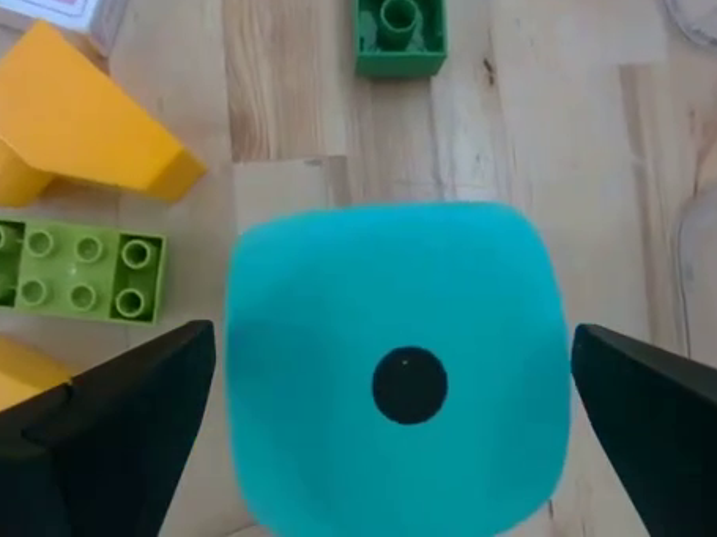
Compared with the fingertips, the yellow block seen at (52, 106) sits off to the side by 105 mm to the left.
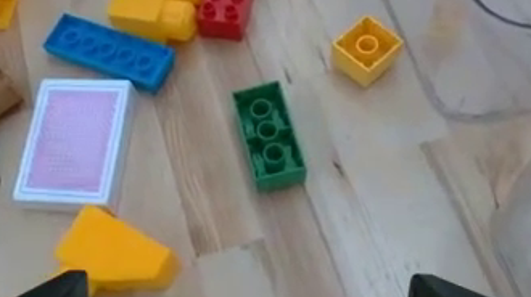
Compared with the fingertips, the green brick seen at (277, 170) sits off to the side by 36 mm to the right.
